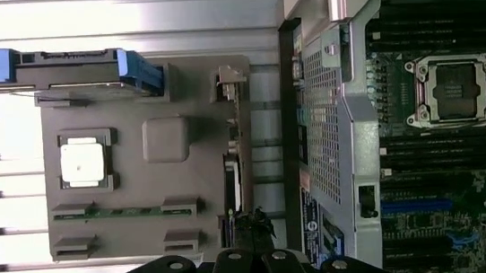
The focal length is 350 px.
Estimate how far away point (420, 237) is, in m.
0.370
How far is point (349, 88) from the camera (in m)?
0.227
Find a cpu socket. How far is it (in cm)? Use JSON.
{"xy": [455, 85], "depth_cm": 36.3}
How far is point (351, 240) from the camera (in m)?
0.221
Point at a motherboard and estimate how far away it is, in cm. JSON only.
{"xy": [445, 61], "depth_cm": 36.0}
